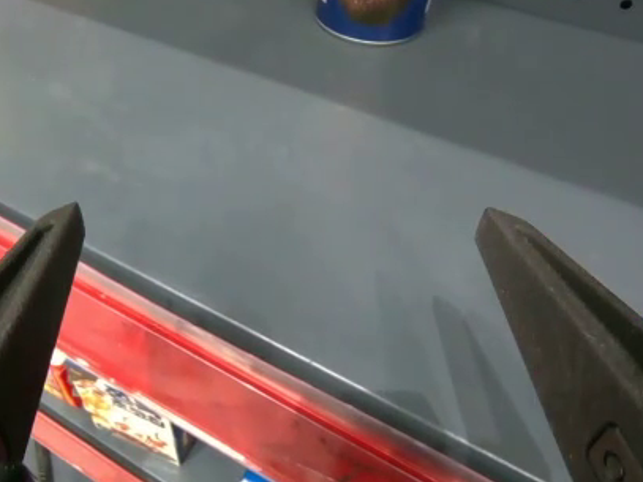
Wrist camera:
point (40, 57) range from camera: 11.1 in
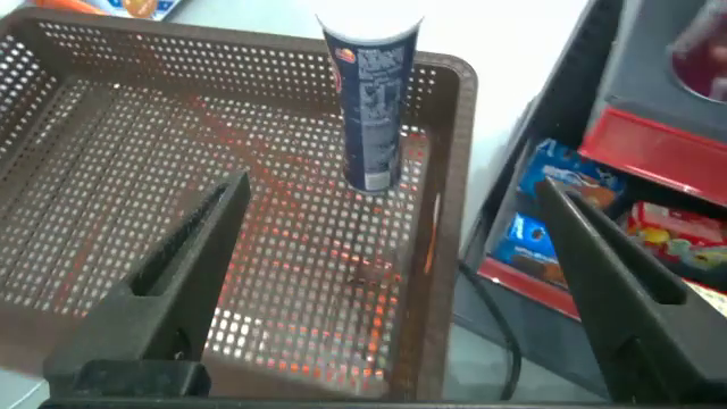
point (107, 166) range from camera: 16.3 in
